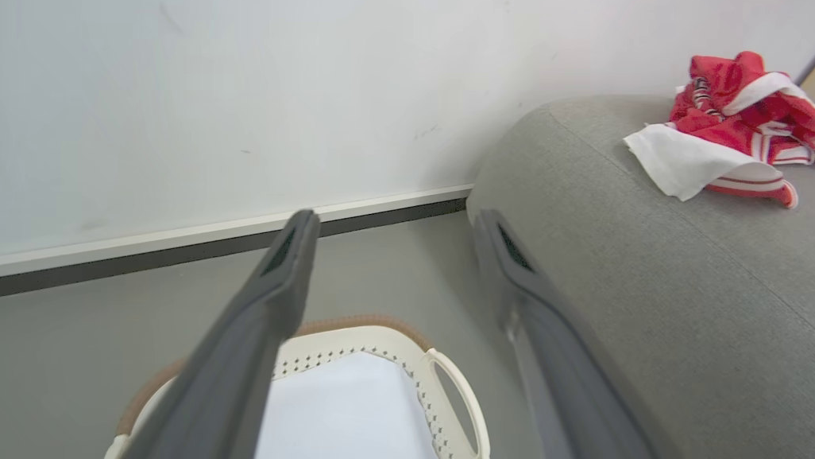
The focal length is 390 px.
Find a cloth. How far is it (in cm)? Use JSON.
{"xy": [748, 126], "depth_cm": 43.2}
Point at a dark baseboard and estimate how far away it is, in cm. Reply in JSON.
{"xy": [81, 270], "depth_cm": 53.3}
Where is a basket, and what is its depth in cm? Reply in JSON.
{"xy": [328, 340], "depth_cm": 42.7}
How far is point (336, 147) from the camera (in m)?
0.601
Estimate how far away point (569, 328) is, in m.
0.068
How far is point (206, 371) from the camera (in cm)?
6.3
